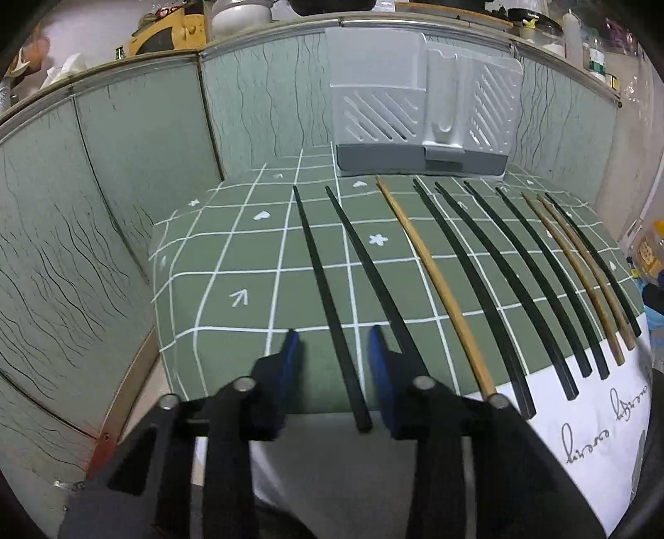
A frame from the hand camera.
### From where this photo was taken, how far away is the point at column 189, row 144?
The point at column 189, row 144 sits about 0.612 metres away.

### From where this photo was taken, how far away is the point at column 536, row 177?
The point at column 536, row 177 sits about 0.316 metres away.

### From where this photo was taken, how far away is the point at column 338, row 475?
The point at column 338, row 475 sits about 0.083 metres away.

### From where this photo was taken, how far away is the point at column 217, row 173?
The point at column 217, row 173 sits about 0.786 metres away.

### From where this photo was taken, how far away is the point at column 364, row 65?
The point at column 364, row 65 sits about 0.207 metres away.

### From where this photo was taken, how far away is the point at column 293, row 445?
The point at column 293, row 445 sits about 0.094 metres away.

